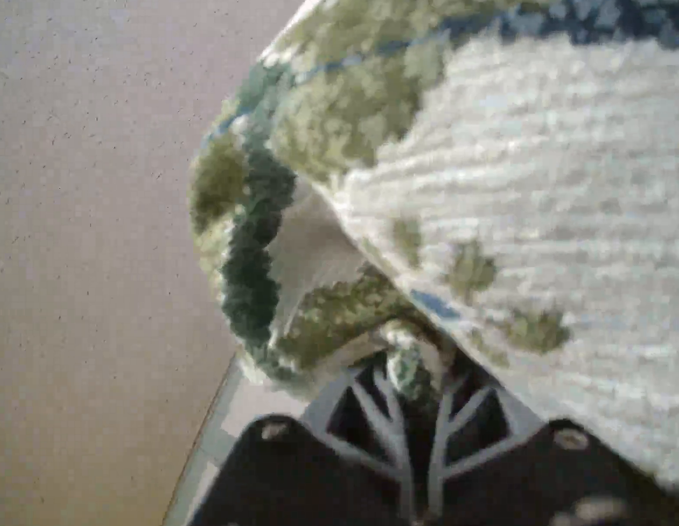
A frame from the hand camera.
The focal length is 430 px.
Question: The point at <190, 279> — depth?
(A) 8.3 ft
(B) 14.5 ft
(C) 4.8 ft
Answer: C

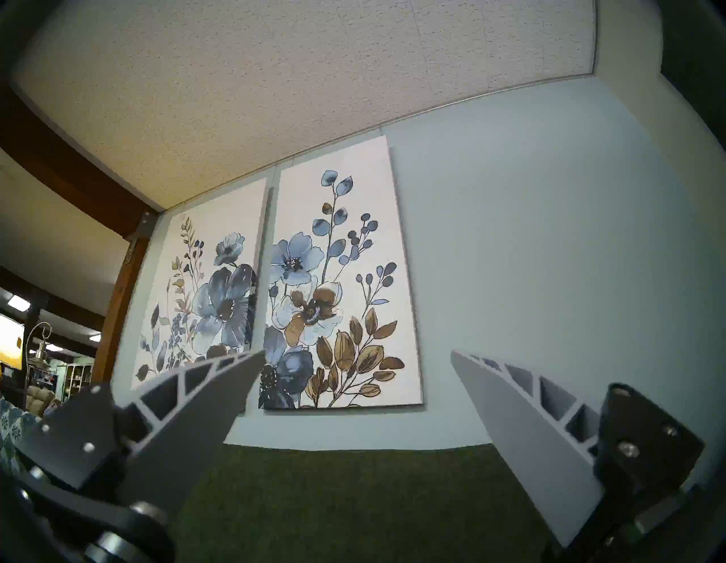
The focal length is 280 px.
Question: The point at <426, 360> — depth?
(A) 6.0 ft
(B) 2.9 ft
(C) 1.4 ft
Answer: B

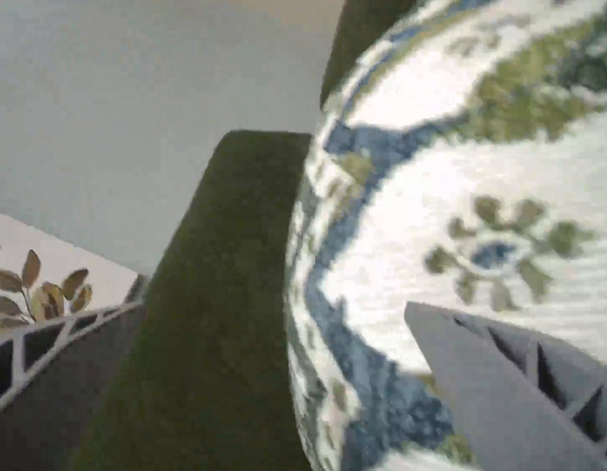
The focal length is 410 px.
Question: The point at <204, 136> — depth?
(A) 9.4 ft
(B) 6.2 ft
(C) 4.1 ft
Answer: C

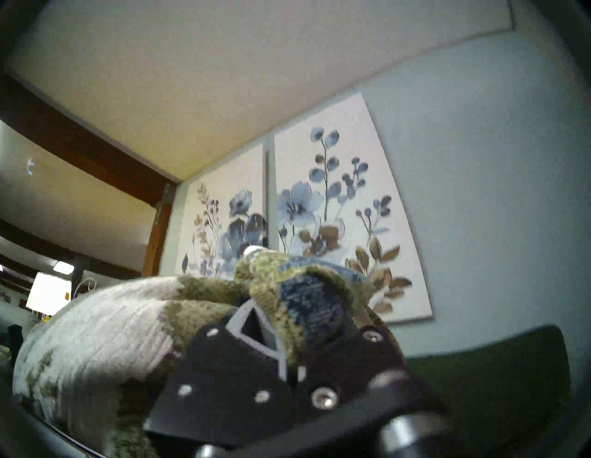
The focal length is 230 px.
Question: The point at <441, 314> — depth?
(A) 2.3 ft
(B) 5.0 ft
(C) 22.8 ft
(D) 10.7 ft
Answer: A

